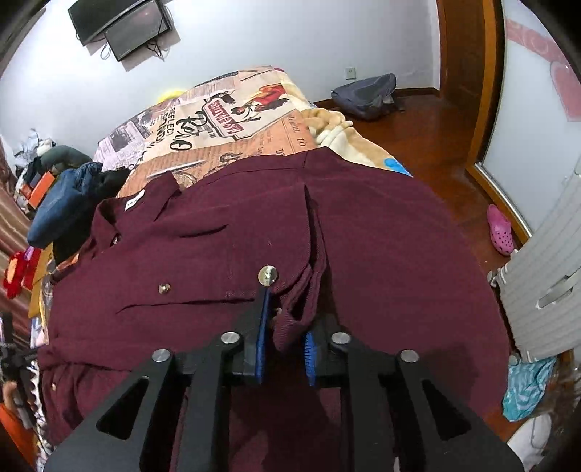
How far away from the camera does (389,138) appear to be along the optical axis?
1.094 m

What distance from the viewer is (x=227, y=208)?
0.167 m

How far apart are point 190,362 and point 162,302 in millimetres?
90

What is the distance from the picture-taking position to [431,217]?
0.532 ft

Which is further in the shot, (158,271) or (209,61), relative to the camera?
(209,61)

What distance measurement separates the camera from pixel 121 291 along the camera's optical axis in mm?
155

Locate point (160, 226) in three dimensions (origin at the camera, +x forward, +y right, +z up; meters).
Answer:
(0.188, -0.115, 0.013)

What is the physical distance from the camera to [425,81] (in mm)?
1268

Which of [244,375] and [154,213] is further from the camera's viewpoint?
[154,213]

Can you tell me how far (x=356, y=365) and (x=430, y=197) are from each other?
0.610 feet

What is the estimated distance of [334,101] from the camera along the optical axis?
123.4 centimetres

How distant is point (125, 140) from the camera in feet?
1.864

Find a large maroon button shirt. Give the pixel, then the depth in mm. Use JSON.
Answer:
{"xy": [362, 232], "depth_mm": 150}

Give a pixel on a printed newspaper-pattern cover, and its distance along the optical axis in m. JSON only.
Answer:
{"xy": [218, 119], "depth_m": 0.515}

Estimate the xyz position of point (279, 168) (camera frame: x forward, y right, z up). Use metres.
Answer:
(0.207, -0.004, 0.068)

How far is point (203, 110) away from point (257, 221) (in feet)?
1.964

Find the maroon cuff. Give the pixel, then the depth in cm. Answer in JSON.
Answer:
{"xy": [290, 327], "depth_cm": 9.0}

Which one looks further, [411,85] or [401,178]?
[411,85]

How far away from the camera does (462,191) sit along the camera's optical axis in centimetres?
78.8

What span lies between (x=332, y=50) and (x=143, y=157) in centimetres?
142.8
